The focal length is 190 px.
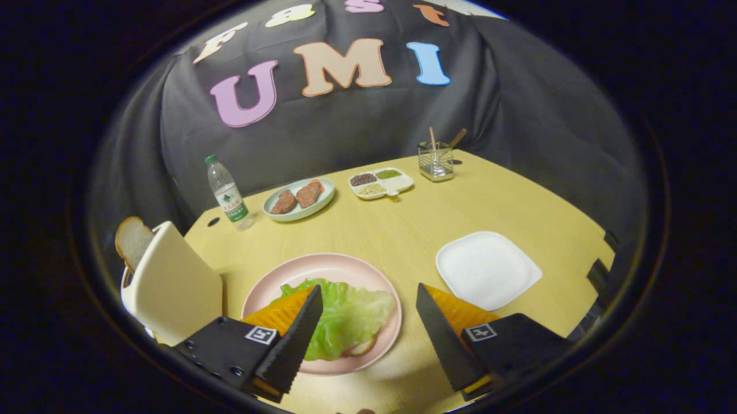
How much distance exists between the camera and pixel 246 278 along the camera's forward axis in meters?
0.268

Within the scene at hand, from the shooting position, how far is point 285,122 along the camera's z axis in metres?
0.609

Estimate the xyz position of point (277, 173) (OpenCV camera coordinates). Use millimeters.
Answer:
(-410, -204, 722)

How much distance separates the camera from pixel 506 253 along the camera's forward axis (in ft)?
0.772

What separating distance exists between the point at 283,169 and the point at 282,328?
2.558ft

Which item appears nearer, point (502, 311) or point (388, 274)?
point (502, 311)

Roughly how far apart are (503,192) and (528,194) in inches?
3.82

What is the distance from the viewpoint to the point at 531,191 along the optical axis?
41.1 centimetres

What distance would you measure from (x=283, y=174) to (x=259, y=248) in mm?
500

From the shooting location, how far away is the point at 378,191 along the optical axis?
0.468m

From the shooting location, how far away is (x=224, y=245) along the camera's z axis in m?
0.363

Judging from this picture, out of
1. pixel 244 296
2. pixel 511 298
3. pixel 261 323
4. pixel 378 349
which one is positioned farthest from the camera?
pixel 244 296

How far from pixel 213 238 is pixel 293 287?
39.0 cm

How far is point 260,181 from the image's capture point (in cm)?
71.9

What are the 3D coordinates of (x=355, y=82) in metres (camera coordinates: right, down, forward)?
(-0.069, -0.611, 0.577)

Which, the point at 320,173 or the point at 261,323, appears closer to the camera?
the point at 261,323

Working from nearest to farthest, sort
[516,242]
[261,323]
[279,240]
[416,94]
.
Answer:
[261,323]
[516,242]
[279,240]
[416,94]

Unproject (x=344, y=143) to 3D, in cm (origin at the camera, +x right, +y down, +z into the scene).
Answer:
(-11.9, -33.9, 72.7)

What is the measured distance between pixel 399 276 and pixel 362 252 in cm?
8.4

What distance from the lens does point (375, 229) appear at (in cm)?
35.4

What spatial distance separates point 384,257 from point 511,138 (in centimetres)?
105.4

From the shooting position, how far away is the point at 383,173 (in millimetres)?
576

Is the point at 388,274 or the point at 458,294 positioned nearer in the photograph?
the point at 458,294
